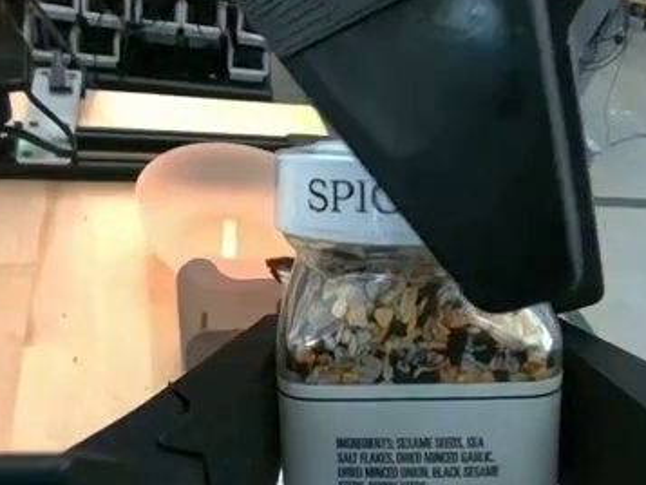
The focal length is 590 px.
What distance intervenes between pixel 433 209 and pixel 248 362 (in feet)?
0.109

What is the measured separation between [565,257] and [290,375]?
41 mm

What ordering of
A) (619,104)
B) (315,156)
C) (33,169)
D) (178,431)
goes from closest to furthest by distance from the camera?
(178,431) < (315,156) < (33,169) < (619,104)

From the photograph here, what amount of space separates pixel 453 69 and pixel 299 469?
6.0 centimetres

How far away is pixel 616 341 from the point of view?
1962 millimetres

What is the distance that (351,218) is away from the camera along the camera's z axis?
0.083 metres

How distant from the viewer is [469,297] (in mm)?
79

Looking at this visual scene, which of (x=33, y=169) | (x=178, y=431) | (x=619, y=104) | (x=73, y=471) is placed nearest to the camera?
(x=73, y=471)

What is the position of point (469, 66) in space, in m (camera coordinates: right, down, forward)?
(0.017, -0.021, 0.068)

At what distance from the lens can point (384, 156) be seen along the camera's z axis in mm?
74

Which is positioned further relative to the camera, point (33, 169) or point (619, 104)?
point (619, 104)

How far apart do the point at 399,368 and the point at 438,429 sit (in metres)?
0.011

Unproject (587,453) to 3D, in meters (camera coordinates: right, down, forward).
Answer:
(0.037, 0.029, 0.080)

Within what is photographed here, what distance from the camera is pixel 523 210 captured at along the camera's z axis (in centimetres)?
7.3

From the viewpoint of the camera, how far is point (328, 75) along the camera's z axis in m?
0.071

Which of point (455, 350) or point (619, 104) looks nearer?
point (455, 350)

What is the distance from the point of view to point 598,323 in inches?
79.40

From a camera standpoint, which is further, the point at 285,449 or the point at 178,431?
the point at 285,449

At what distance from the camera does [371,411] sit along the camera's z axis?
0.084 m

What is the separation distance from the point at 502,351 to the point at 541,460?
0.66 inches

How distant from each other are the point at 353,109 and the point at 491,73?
0.67 inches

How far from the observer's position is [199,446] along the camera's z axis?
0.061 meters

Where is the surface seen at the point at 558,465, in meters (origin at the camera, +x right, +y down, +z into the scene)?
(0.037, 0.035, 0.089)
